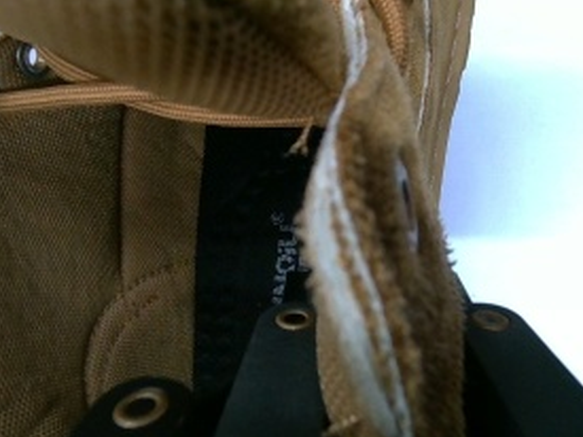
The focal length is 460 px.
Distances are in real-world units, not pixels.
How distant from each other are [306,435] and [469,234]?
330 mm

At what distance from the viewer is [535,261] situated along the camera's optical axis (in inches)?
13.38

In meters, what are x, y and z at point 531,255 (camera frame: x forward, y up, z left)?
(0.341, -0.029, -0.184)

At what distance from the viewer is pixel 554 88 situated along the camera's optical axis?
335 millimetres

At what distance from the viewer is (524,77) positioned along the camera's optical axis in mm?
341

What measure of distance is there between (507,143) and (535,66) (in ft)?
0.203

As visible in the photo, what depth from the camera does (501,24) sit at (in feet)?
1.137

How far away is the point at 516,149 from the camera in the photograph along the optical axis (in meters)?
0.343

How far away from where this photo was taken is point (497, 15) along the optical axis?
348 mm

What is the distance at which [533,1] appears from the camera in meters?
0.340

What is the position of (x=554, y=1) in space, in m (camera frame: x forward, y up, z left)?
(0.335, 0.167, -0.201)

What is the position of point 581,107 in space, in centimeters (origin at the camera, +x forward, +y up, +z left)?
(32.9, 8.4, -21.9)

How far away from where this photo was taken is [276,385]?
64 millimetres

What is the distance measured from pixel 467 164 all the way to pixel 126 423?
0.341 m

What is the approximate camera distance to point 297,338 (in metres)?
0.075
